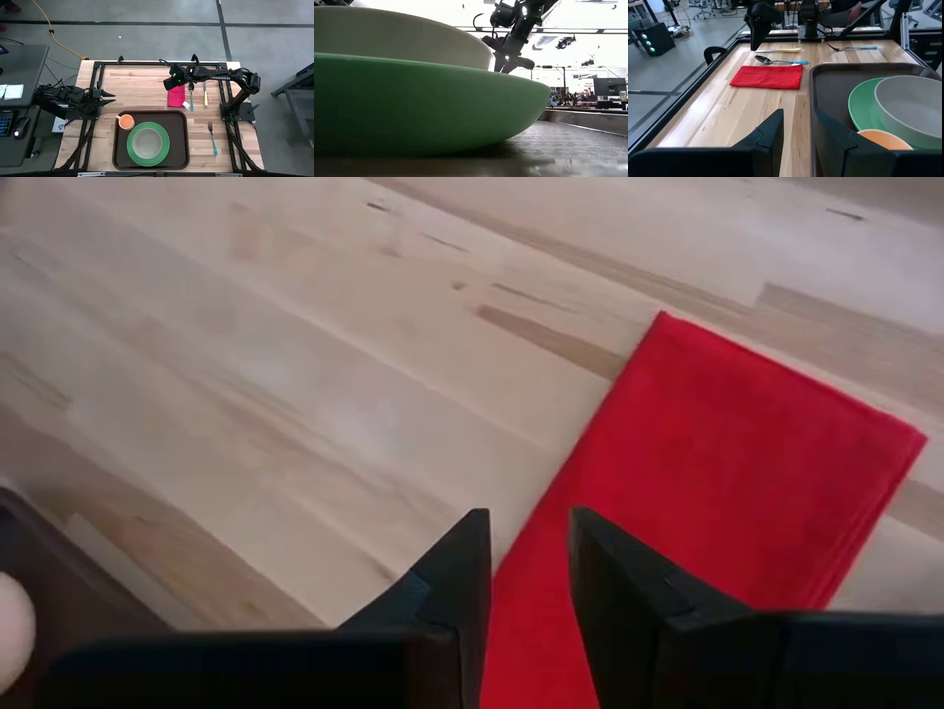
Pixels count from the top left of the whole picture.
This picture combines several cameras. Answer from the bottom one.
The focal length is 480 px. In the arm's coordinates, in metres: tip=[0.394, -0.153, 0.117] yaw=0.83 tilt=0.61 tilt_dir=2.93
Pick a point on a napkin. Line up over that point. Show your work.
Napkin: at (708, 486)
Going straight down, the gripper lands at: (590, 521)
Gap right in the picture ≈ 0.051 m
Gap up in the picture ≈ 0.015 m
Picture right, in the arm's axes = (cos(yaw), sin(yaw)) = (cos(0.83), sin(0.83)) = (0.675, 0.738)
Picture up, in the arm's axes = (-sin(yaw), cos(yaw)) = (-0.738, 0.675)
Move = gap right × picture right + gap up × picture up = 0.051 × (0.675, 0.738) + 0.015 × (-0.738, 0.675) = (0.023, 0.048) m
Target = tip + move = (0.394, -0.153) + (0.023, 0.048) = (0.417, -0.105) m
Length of the move = √(0.023² + 0.048²) = 0.053 m
Lined up before the move (within 0.02 m)? 0.053 ≥ 0.02, so no
